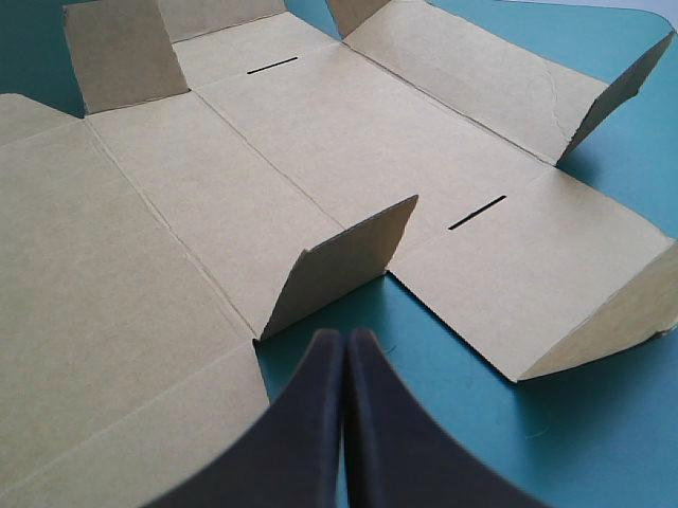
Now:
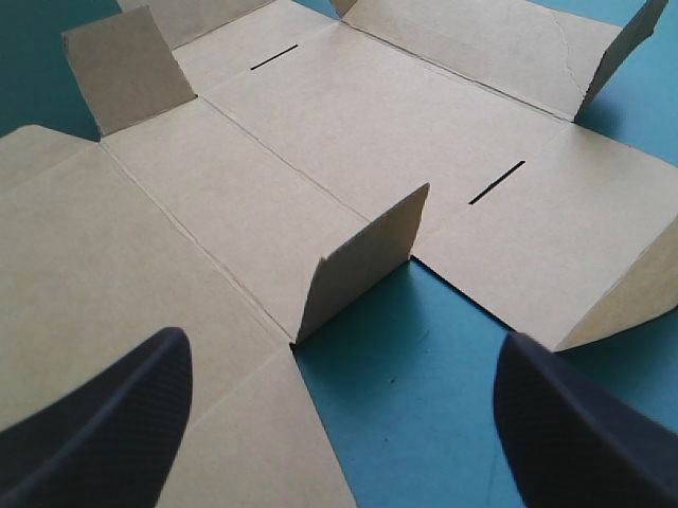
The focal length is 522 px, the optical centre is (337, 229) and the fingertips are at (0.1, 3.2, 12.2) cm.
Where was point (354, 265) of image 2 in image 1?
[333, 265]
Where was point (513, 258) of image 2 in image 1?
[486, 286]
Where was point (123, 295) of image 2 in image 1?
[84, 270]
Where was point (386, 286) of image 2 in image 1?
[358, 297]
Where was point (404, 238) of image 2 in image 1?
[383, 249]
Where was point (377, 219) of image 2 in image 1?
[363, 221]
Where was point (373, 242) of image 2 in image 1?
[355, 246]
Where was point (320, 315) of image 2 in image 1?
[289, 314]
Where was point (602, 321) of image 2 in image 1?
[568, 353]
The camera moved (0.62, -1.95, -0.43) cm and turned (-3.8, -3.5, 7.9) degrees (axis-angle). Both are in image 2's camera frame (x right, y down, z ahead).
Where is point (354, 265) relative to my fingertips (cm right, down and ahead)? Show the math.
In image 1: (333, 265)
Lens distortion: small
Corrected for the turn = (333, 265) rotated by (3.8, 3.5, -7.9) degrees = (367, 228)
Shift in y = 228 - 265 = -37 px
Pixels from centre = 228 - 229 = -1 px
Depth = (focal length × move down - pixels from centre × move ahead) / shift = (522 × (-1.95) - (-1) × (-0.43)) / (-37) = (-1017.9 - 0.43) / (-37) = -1018.33 / (-37) = 27.5 cm
Right of the camera = (x - centre x) × depth / focal length = (354 - 337) × 27.5 / 522 = 0.9 cm
Down from the camera = (y - centre y) × depth / focal length = (265 - 229) × 27.5 / 522 = 1.9 cm
From the fingertips = (right, down, depth) - fingertips = (0.9, 1.9, 27.5) - (0.1, 3.2, 12.2) = (0.8, -1.3, 15.3) cm
Between the fingers? no
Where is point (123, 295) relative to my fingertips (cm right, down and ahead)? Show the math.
In image 1: (84, 270)
Lens distortion: small
Corrected for the turn = (84, 270) rotated by (3.8, 3.5, -7.9) degrees = (129, 266)
Shift in y = 266 - 295 = -29 px
Pixels from centre = 266 - 229 = 37 px
Depth = (focal length × move down - pixels from centre × move ahead) / shift = (522 × (-1.95) - 37 × (-0.43)) / (-29) = (-1017.9 - (-15.91)) / (-29) = -1001.99 / (-29) = 34.6 cm
Right of the camera = (x - centre x) × depth / focal length = (123 - 337) × 34.6 / 522 = -14.2 cm
Down from the camera = (y - centre y) × depth / focal length = (295 - 229) × 34.6 / 522 = 4.4 cm
From the fingertips = (right, down, depth) - fingertips = (-14.2, 4.4, 34.6) - (0.1, 3.2, 12.2) = (-14.3, 1.2, 22.4) cm
Between the fingers? no
